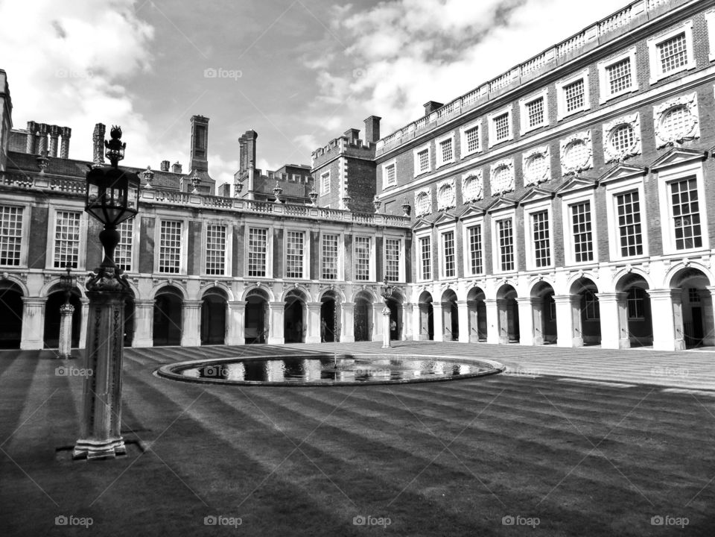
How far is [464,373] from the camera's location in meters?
15.7

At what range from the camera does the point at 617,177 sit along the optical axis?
1087 inches

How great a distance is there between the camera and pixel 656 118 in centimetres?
2609

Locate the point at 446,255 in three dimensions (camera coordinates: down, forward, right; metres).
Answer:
(-1.07, 39.84, 7.33)

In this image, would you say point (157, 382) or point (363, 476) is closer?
point (363, 476)

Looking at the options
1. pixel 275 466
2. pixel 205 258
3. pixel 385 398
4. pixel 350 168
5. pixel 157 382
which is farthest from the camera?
pixel 350 168

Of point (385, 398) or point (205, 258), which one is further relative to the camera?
point (205, 258)

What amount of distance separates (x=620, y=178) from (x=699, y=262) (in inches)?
246

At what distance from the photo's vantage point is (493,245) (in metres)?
35.5

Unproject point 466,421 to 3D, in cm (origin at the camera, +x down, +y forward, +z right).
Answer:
(272, 863, 195)

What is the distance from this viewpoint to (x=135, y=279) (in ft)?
107

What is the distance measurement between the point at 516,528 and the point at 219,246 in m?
33.6

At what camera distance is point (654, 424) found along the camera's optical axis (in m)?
8.26

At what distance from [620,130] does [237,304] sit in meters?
27.2

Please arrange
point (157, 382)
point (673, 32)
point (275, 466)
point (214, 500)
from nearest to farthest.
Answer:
point (214, 500) → point (275, 466) → point (157, 382) → point (673, 32)

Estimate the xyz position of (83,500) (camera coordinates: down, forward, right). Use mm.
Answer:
(2422, 5051, -2857)

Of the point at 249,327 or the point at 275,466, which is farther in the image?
the point at 249,327

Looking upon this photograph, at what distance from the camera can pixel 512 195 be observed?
34156mm

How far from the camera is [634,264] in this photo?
2692cm

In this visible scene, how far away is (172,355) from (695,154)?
28.0 m

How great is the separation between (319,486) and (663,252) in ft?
86.4

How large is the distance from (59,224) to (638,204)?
115ft

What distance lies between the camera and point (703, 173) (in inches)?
949
